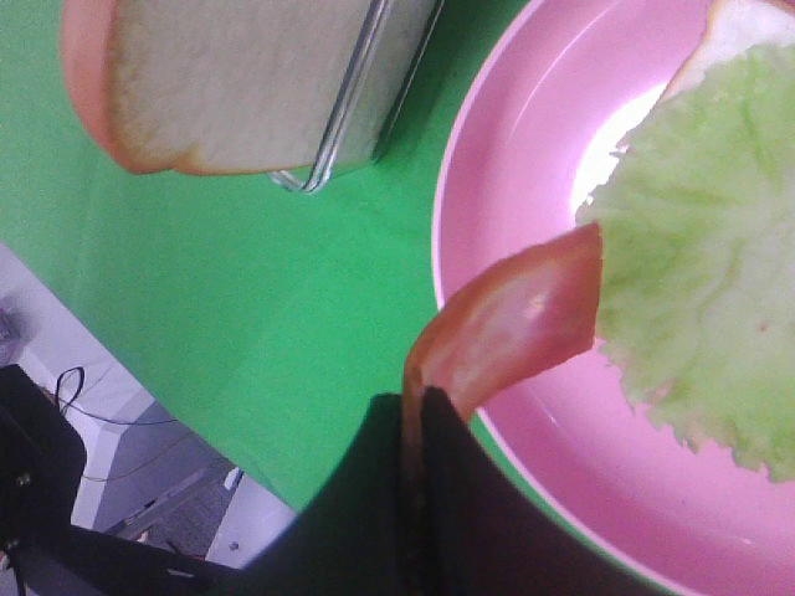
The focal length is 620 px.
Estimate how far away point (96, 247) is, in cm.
37.5
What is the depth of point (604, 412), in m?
0.218
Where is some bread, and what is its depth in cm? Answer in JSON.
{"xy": [186, 86], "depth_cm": 15.0}
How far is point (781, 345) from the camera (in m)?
0.170
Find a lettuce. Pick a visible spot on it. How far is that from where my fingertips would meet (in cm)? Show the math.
Where the fingertips would meet: pixel (398, 437), depth ≈ 12.0 cm
Lettuce: pixel (693, 210), depth ≈ 17.4 cm
Ahead = object depth - fingertip depth = 17.4 - 12.0 = 5.4 cm
Right of the fingertips ≈ 8.2 cm
Down from the fingertips ≈ -4.9 cm
Distance = √(ahead² + right² + down²) = √(5.4² + 8.2² + (-4.9)²) = 11.0 cm
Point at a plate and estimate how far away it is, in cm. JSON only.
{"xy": [578, 68], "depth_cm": 19.6}
